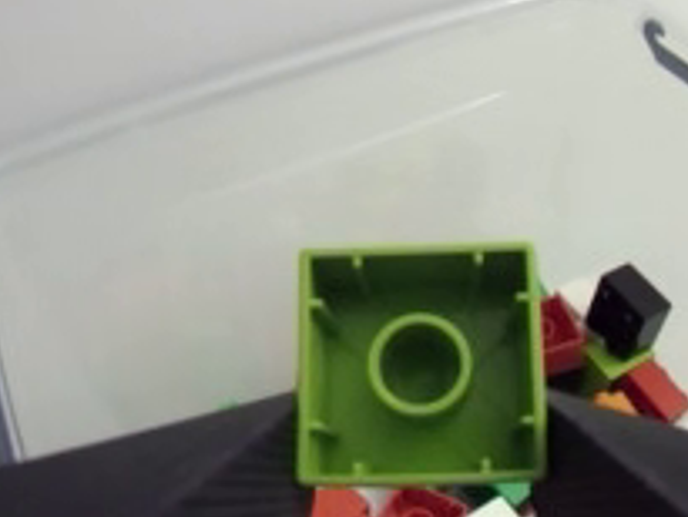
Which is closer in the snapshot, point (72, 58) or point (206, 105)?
point (206, 105)

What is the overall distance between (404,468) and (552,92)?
0.835 ft

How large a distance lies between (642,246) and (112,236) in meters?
0.236

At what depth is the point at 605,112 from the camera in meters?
0.324

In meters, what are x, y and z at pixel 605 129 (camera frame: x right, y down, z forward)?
(0.119, -0.058, 0.329)

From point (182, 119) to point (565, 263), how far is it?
21.8 cm

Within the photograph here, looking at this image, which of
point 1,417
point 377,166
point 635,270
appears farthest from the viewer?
point 635,270

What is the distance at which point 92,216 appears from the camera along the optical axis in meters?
0.253

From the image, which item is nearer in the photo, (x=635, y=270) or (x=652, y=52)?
(x=652, y=52)

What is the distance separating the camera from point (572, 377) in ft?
1.122

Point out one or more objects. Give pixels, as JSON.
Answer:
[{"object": "clear container", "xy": [286, 85]}]

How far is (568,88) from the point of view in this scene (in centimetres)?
32.2

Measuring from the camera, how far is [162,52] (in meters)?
0.521

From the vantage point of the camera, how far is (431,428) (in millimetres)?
102

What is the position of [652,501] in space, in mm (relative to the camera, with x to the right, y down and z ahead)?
(26, 21, 58)

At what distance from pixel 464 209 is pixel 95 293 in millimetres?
165

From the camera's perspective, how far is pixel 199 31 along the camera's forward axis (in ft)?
1.719

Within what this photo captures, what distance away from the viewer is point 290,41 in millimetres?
567
